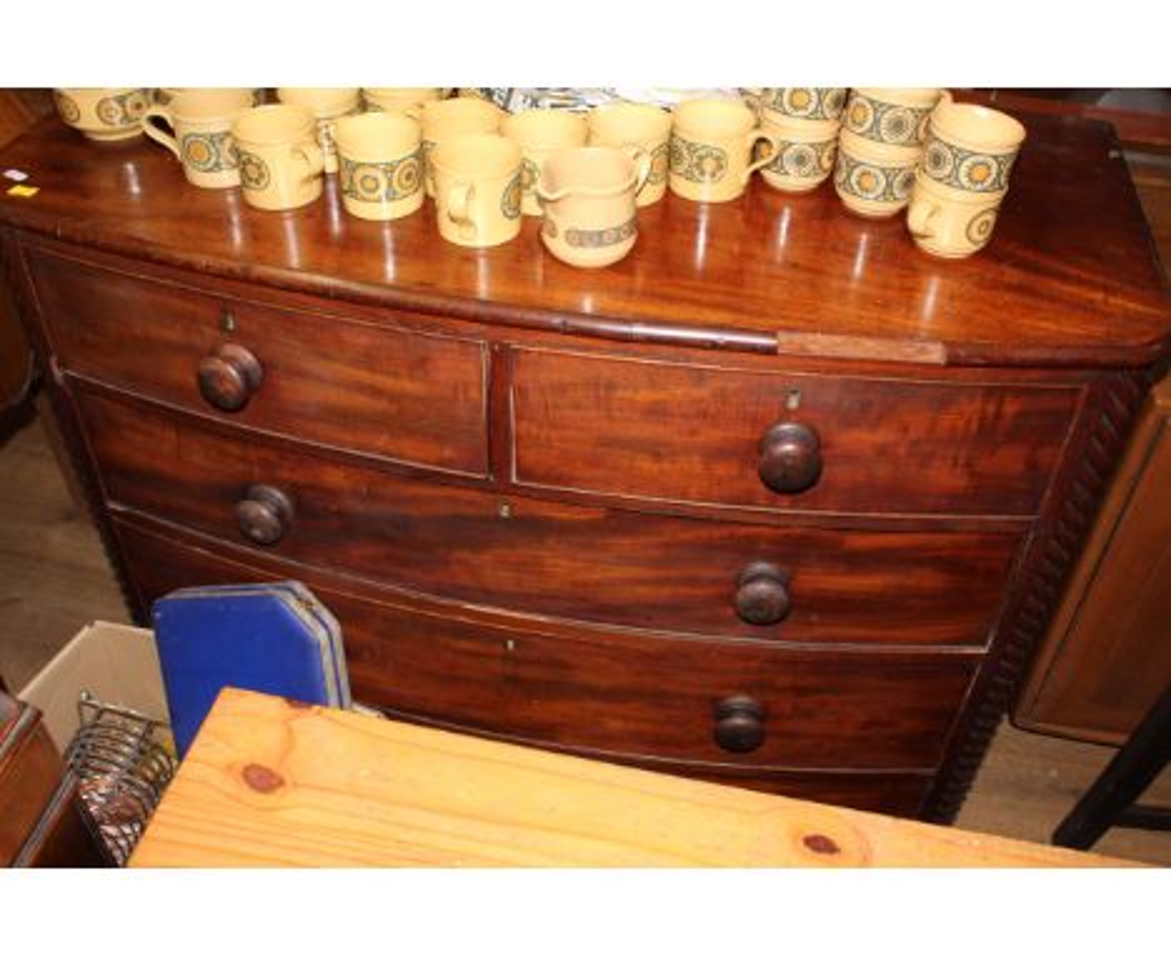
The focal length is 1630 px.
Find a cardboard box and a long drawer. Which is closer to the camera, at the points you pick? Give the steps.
Cardboard box: pixel (101, 676), depth ≈ 189.5 cm
Long drawer: pixel (554, 541), depth ≈ 154.5 cm
Depths: 154.5 < 189.5
Answer: long drawer
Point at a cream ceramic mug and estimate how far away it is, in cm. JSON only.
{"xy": [591, 203], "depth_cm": 136.3}
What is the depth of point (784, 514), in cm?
146.5
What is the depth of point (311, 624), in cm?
157.4
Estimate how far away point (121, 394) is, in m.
1.602
